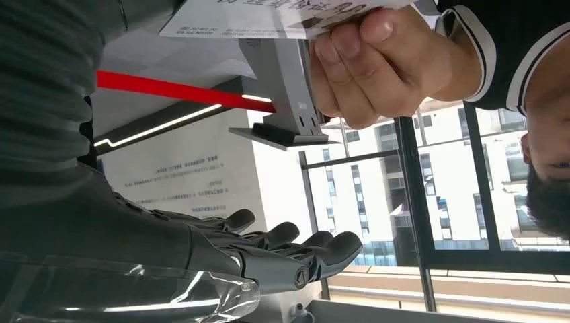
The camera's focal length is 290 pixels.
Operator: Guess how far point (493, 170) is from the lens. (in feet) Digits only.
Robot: 10.1
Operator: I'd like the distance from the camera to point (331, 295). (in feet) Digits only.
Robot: 12.7
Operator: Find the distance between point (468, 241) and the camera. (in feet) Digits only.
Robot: 10.4
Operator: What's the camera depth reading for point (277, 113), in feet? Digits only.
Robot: 4.2
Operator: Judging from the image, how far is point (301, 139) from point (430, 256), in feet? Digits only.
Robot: 9.5
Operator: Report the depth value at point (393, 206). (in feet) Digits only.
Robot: 11.8
